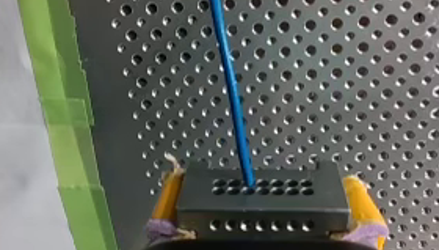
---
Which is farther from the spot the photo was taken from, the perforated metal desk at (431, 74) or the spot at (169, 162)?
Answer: The spot at (169, 162).
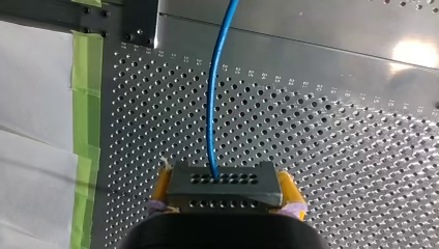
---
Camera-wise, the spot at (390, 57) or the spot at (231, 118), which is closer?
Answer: The spot at (390, 57).
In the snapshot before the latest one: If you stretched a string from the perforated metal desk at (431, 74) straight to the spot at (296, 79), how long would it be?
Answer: 106 millimetres.
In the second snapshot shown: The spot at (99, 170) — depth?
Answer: 568 millimetres.
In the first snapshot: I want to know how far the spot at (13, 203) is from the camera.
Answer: 481 millimetres.
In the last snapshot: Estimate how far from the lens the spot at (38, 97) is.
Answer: 537 millimetres.
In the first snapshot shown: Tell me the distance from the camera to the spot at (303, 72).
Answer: 373 millimetres.
